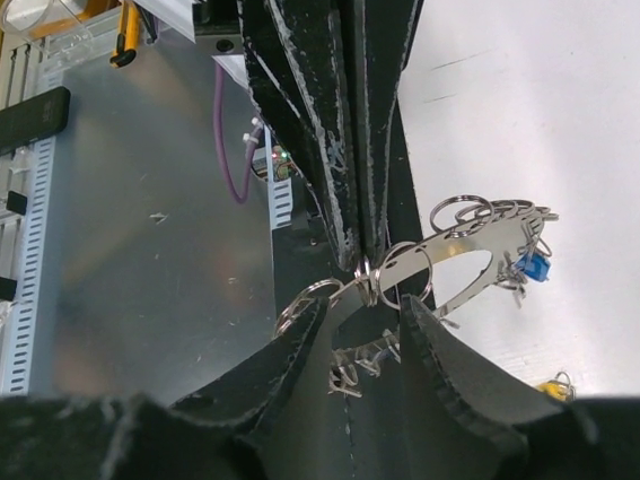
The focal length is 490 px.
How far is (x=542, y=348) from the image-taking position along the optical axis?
0.40 metres

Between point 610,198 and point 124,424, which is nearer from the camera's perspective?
point 124,424

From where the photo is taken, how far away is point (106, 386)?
1.874 feet

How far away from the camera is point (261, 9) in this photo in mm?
156

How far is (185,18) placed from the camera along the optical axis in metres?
0.44

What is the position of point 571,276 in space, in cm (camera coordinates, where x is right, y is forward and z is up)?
(22.4, 41.1, -3.2)

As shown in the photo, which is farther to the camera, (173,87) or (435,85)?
(173,87)

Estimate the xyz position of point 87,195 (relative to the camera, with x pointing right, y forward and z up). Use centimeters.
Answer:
(-30.8, 68.3, 5.9)

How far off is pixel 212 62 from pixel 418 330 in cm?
64.2

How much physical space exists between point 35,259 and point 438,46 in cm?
58.3

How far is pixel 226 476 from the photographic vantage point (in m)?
0.05

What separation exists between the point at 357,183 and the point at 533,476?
11.0 centimetres

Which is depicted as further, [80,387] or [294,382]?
[80,387]

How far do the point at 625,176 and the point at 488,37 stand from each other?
0.21 metres

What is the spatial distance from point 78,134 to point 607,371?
28.57 inches

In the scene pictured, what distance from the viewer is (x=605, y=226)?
41.3 cm

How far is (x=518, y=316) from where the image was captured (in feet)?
1.37

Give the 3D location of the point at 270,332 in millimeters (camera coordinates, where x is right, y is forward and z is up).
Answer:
(-50, 511, -96)

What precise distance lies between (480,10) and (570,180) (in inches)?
9.14

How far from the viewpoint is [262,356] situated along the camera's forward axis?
9.7 cm

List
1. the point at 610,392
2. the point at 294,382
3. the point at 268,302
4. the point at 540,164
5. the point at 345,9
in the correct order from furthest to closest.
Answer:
the point at 268,302, the point at 540,164, the point at 610,392, the point at 345,9, the point at 294,382

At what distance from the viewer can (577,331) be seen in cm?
39.5

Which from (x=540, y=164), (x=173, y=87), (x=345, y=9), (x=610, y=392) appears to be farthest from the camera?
(x=173, y=87)
